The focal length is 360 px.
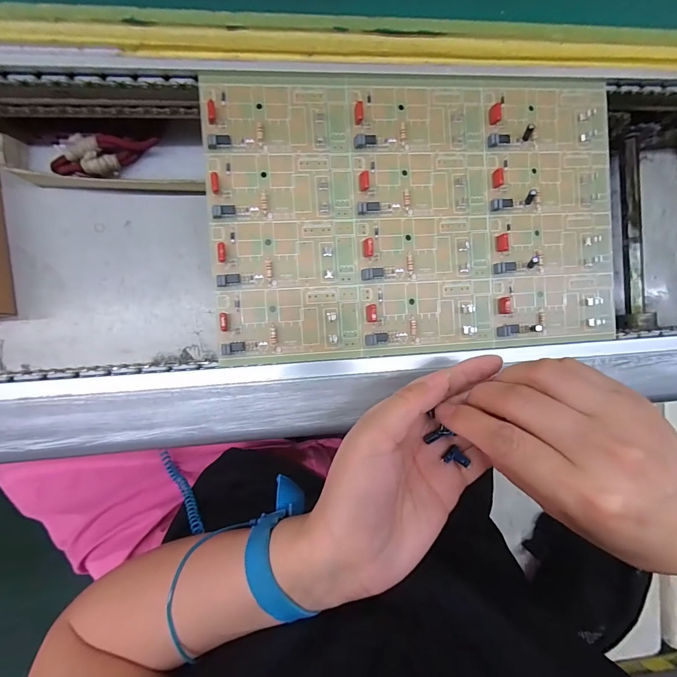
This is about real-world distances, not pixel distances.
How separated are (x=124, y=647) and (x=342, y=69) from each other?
0.383m

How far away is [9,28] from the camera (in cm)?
20.7

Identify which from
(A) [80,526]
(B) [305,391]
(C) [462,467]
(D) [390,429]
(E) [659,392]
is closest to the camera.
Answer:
(D) [390,429]

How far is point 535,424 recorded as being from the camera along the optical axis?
167mm

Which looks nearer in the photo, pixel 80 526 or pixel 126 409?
pixel 126 409

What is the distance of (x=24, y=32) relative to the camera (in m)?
0.209

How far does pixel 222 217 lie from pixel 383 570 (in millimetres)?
225

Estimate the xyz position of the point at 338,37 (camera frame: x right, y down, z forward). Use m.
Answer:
(0.000, -0.191, 0.229)

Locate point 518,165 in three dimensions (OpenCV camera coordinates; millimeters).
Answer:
(130, -125, 261)

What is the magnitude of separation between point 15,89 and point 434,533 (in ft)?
1.216

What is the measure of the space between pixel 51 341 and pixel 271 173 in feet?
0.834

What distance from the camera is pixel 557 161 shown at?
0.865ft

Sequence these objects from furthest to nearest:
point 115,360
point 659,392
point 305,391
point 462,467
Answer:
1. point 115,360
2. point 659,392
3. point 305,391
4. point 462,467

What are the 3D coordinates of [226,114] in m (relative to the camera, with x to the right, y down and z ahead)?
(-0.073, -0.146, 0.235)

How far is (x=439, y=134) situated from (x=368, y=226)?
8.2cm

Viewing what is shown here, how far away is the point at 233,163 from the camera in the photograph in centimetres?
23.7

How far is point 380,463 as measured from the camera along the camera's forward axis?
173 millimetres

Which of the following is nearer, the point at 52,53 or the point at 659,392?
the point at 52,53

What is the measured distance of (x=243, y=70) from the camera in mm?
235

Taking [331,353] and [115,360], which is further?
[115,360]

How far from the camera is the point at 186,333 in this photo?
337 millimetres

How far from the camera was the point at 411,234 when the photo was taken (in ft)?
0.830

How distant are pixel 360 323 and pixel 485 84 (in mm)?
190
